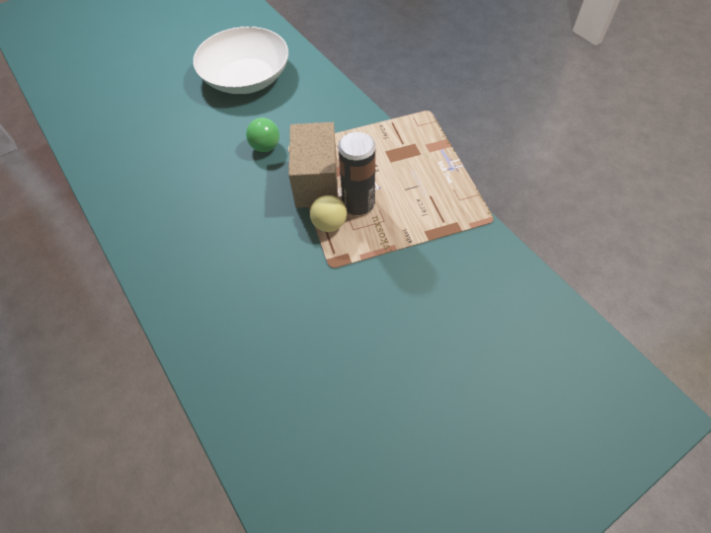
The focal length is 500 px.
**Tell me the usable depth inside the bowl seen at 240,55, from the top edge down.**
Around 4.5 cm

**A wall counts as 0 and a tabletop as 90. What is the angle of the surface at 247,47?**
Around 47 deg

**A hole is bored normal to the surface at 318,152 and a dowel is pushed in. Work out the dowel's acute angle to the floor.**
Around 90 deg

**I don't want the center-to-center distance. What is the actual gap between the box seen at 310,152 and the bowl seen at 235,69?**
Around 16.3 cm

